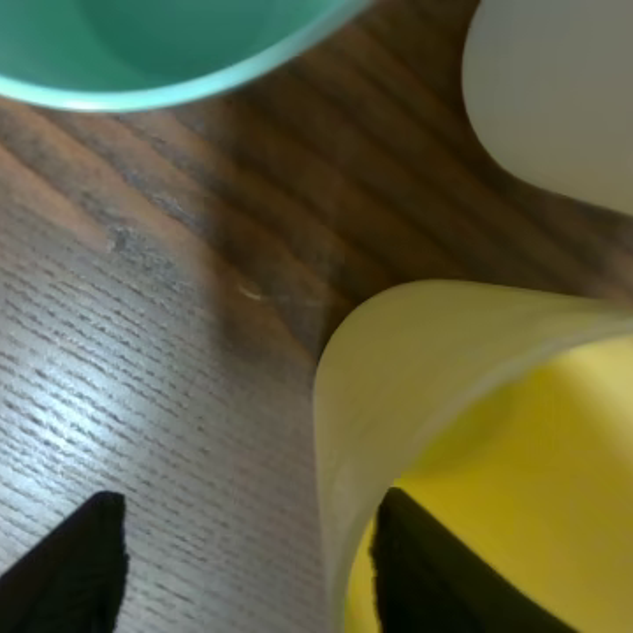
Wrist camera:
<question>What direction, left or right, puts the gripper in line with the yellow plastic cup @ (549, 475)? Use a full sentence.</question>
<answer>The side of the gripper that the yellow plastic cup @ (549, 475) is on is the right.</answer>
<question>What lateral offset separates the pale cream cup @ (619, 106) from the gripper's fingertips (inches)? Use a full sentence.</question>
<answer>The left-right offset of the pale cream cup @ (619, 106) with respect to the end effector is 2.0 in right.</answer>
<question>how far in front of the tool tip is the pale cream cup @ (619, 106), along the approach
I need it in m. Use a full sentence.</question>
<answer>Only counting the approach direction, the pale cream cup @ (619, 106) is forward of the fingertip plane by 0.008 m.</answer>
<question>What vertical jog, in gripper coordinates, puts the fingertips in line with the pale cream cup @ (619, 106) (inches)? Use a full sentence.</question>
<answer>For the arm to point straight at the pale cream cup @ (619, 106), its up/down shift in the gripper's frame is 2.5 in up.</answer>
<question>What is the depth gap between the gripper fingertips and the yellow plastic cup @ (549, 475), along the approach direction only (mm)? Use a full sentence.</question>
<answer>The yellow plastic cup @ (549, 475) lies ahead of the gripper tips, along the gripper axis, by 32 mm.</answer>
